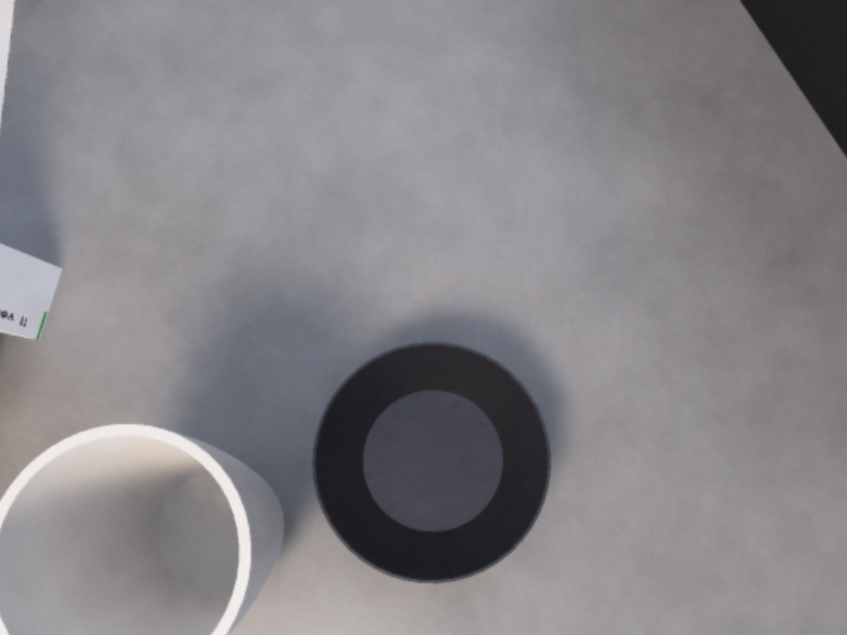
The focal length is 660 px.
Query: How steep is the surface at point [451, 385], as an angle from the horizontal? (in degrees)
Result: around 45°
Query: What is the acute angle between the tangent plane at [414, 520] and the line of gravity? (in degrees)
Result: around 89°
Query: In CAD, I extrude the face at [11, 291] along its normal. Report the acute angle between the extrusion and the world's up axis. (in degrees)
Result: around 73°
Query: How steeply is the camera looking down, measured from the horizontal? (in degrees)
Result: around 77°
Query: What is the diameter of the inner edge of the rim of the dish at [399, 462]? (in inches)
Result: around 4 inches
